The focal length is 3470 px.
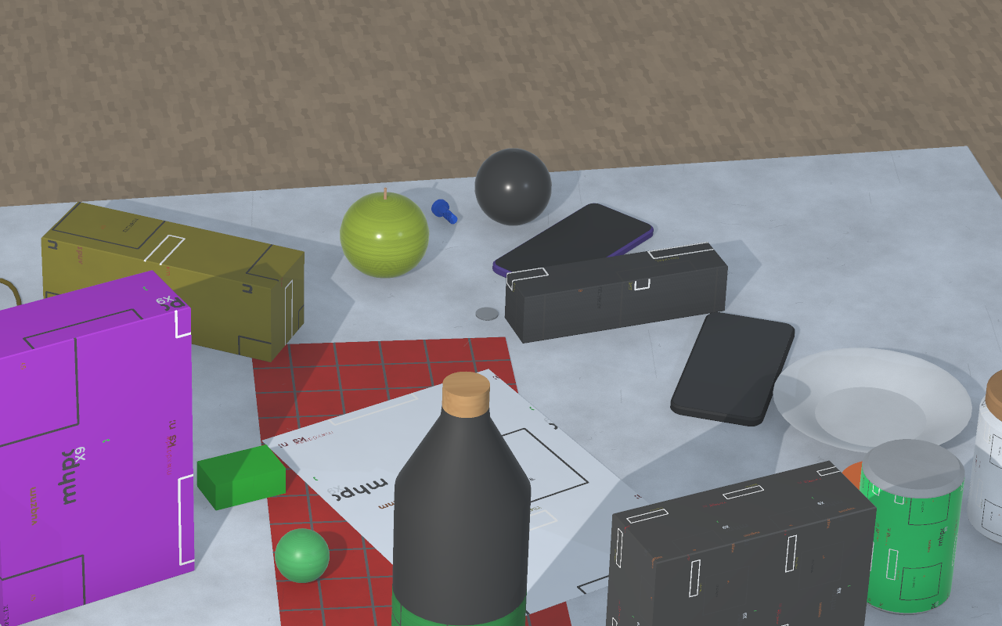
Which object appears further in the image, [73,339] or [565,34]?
[565,34]

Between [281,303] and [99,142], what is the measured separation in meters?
2.298

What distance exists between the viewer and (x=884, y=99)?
5.238 metres

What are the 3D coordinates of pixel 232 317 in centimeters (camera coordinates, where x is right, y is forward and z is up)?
(-21.5, 278.7, -0.3)

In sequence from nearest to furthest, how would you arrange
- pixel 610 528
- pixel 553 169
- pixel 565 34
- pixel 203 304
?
pixel 610 528, pixel 203 304, pixel 553 169, pixel 565 34

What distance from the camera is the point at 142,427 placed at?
2.457 m

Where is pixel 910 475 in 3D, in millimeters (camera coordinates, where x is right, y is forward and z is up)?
(293, 2486, -116)

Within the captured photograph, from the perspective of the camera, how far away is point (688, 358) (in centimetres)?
281.1

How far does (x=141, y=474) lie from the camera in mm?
2476

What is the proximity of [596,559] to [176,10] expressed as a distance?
2977 millimetres

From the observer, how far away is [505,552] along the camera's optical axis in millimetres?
2219

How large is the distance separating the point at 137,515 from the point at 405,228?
48.0 centimetres

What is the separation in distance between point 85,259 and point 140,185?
2133mm

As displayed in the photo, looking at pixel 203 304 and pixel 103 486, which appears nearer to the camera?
pixel 103 486

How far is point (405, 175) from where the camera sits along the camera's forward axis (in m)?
4.984

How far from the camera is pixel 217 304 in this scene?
2.786 m

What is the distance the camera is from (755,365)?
2.803m
